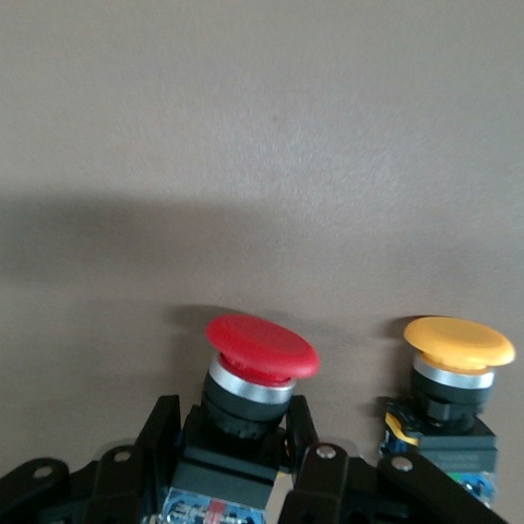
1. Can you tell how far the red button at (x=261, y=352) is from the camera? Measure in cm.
Roughly 12.5 centimetres
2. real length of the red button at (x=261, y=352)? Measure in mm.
Roughly 36 millimetres
